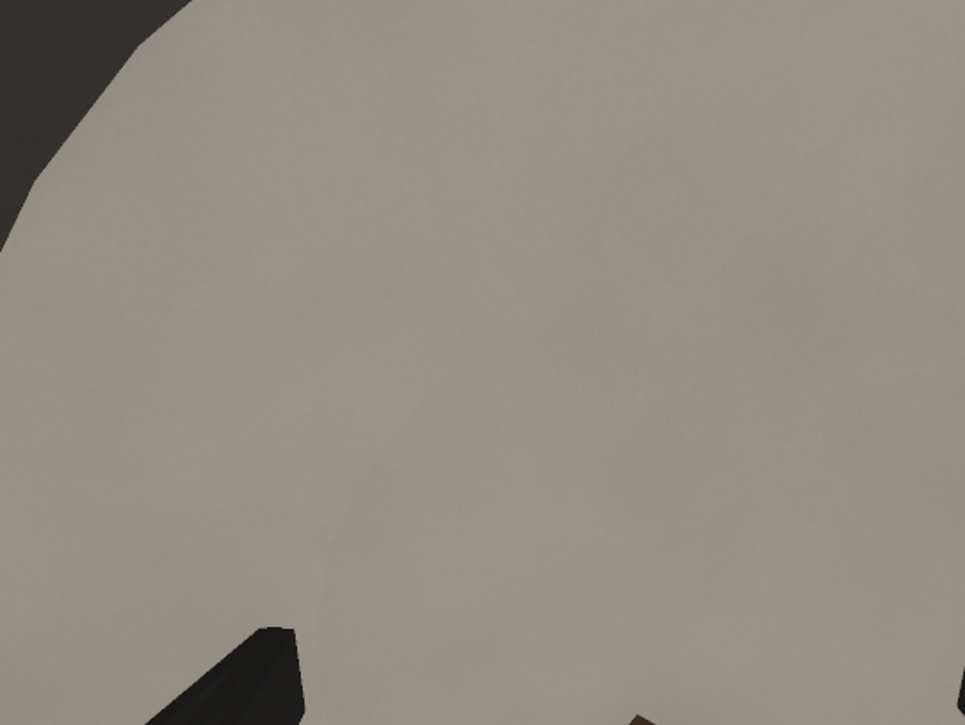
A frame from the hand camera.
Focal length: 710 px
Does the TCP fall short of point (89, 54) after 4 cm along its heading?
no
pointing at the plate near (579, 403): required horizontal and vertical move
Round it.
Approximately 1 cm to the left and 3 cm up.
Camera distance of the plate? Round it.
The depth is 11 cm.
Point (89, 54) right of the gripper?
no
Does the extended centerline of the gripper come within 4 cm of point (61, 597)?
no
